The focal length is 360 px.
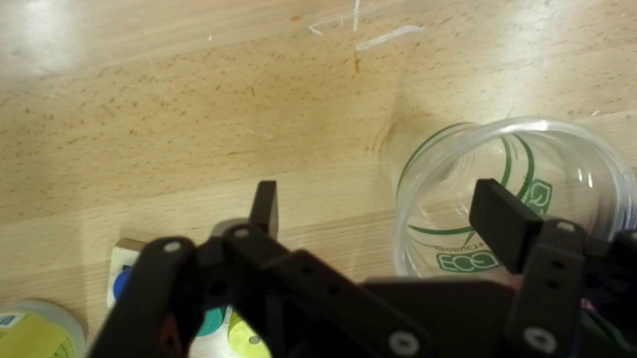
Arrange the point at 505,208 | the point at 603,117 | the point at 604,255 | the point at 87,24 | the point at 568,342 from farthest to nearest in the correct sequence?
the point at 603,117 → the point at 87,24 → the point at 505,208 → the point at 604,255 → the point at 568,342

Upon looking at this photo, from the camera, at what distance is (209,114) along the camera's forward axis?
0.233 metres

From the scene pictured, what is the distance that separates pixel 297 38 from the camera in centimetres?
22.0

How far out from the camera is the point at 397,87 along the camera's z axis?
9.18 inches

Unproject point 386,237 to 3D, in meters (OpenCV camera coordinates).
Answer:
(0.049, 0.047, 0.272)

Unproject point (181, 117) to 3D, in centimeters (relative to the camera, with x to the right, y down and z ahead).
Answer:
(-9.0, -3.7, 23.3)

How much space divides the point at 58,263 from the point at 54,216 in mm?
39

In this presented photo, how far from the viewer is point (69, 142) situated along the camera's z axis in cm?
23.5

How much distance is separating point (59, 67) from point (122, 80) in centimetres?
3.6

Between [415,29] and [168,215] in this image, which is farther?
[168,215]

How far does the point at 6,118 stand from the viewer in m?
0.227

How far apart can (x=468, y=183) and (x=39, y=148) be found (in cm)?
29.1

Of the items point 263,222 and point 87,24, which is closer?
point 263,222

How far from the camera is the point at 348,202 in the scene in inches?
10.25

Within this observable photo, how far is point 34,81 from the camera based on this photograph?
221 millimetres

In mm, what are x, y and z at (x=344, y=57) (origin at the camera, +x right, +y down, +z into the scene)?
(14, -73, 225)

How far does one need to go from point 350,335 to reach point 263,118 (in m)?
0.182

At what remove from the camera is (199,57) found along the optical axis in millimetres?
221

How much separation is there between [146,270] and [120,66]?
171mm

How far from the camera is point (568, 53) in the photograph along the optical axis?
0.231 meters

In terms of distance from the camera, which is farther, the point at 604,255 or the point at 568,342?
the point at 604,255

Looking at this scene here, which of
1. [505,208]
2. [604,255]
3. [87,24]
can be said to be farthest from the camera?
[87,24]

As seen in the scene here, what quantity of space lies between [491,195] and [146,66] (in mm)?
204
